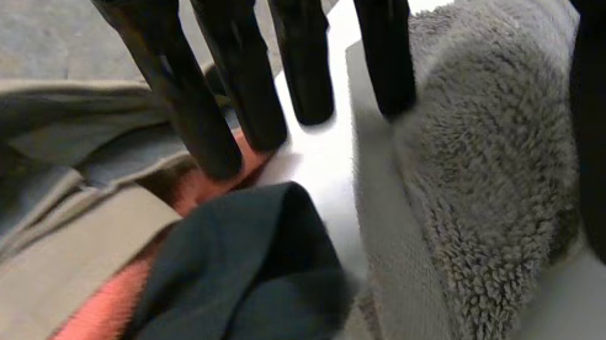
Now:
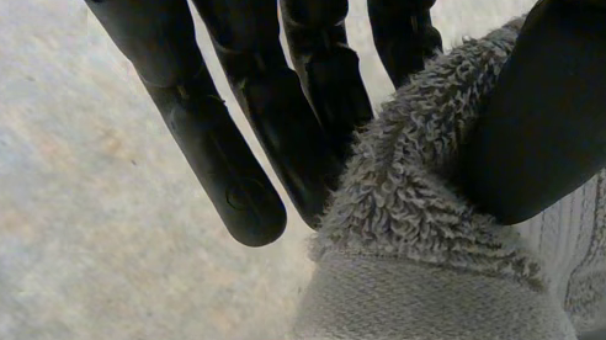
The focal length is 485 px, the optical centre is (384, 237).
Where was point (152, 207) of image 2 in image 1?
out of view
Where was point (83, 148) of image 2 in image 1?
out of view
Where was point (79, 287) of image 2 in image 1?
out of view
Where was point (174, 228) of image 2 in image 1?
out of view
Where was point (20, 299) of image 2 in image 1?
out of view
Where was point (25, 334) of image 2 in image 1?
out of view
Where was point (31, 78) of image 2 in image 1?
out of view
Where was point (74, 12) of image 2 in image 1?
out of view
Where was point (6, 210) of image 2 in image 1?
out of view
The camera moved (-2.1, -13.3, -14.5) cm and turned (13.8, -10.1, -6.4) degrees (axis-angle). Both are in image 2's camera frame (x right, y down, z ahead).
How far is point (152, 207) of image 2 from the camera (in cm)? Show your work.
In image 1: out of view, so can't triangulate
Depth ≈ 62.8 cm
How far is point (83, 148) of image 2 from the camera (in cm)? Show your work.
In image 1: out of view, so can't triangulate
Depth ≈ 59.8 cm
